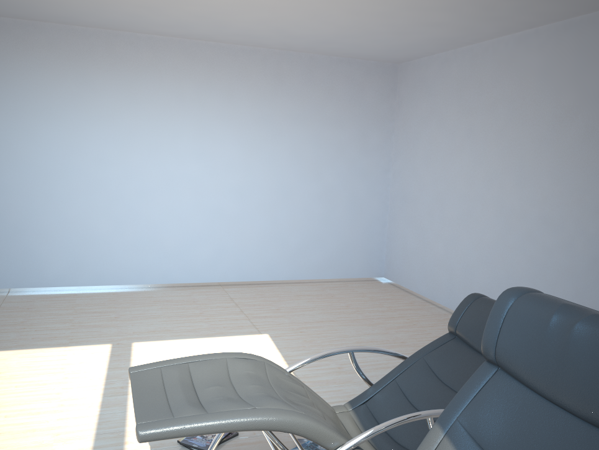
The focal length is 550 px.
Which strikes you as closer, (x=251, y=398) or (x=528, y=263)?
(x=251, y=398)

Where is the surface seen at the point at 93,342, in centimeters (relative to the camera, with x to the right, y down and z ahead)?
(-177, 100, 471)

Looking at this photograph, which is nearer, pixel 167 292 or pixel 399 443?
pixel 399 443

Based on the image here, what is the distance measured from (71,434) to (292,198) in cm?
437

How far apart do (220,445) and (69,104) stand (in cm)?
440

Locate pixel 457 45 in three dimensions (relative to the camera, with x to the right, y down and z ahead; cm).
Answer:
(170, -194, 595)

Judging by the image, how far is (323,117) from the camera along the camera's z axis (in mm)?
7076

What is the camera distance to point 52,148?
606 centimetres

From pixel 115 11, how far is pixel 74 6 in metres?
0.37

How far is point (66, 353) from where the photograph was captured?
4.43m

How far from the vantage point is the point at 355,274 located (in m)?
7.54

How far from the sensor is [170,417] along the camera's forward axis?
6.71 feet

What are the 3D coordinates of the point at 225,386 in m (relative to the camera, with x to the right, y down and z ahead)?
(-0.32, 0.69, 2.36)

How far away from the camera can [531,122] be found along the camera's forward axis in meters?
5.08

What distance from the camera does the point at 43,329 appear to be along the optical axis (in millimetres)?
4970

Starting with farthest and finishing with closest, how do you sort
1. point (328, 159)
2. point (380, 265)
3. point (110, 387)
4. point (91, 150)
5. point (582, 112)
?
point (380, 265) > point (328, 159) > point (91, 150) > point (582, 112) > point (110, 387)

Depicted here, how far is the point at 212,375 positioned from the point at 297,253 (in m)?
4.78

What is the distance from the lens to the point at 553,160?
483cm

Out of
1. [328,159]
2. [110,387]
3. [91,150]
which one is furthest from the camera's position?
[328,159]

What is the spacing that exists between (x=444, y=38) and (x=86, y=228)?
14.5 feet

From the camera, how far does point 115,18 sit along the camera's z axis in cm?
551

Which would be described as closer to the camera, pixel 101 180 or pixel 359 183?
pixel 101 180

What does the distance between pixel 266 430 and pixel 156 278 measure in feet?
15.9
